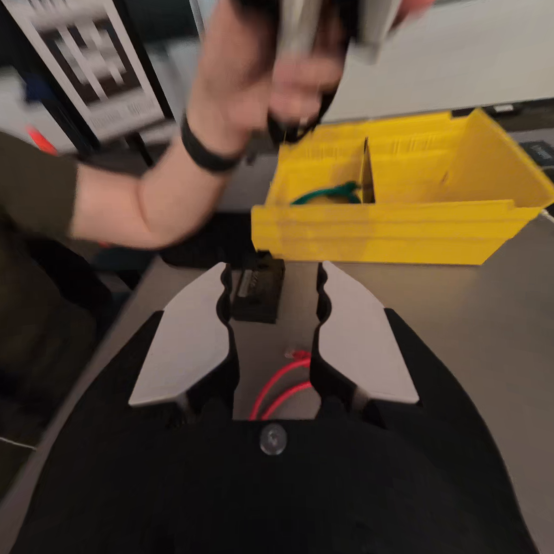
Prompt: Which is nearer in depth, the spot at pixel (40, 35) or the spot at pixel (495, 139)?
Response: The spot at pixel (495, 139).

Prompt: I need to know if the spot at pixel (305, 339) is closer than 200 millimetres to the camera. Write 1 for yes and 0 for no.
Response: 0

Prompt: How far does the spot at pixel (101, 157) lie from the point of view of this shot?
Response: 1934 millimetres.

